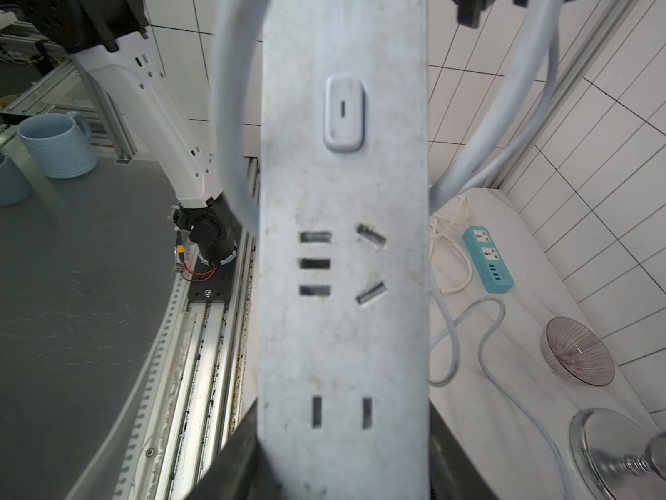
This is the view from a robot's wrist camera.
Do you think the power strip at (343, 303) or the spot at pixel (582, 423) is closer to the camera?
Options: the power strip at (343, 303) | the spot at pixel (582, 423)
the power strip at (343, 303)
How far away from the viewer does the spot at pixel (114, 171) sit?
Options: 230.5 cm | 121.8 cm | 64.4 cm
64.4 cm
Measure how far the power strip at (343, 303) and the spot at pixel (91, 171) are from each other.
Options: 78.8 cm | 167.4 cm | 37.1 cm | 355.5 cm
78.8 cm
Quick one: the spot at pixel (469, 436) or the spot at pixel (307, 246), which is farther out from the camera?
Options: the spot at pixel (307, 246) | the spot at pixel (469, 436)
the spot at pixel (469, 436)
